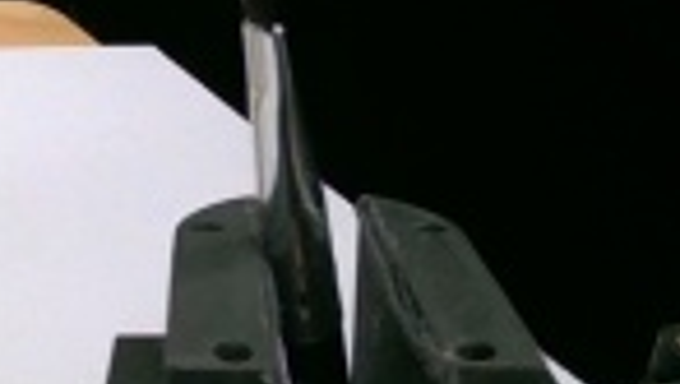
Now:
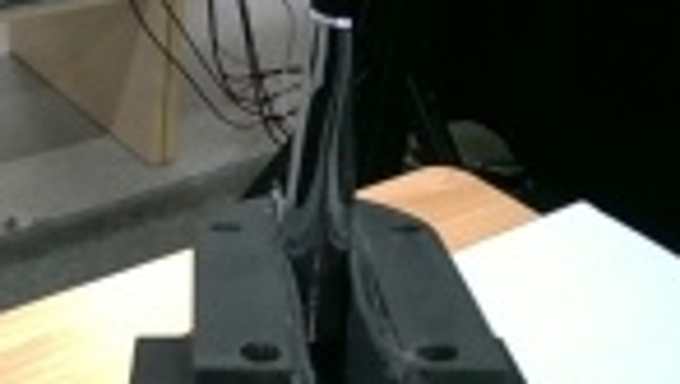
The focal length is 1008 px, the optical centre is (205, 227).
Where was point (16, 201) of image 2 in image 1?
out of view
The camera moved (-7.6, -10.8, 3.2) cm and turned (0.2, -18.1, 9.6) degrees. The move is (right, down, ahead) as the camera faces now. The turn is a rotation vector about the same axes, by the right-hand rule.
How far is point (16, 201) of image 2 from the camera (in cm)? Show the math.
Match in image 1: out of view, so can't triangulate
Depth ~ 171.2 cm
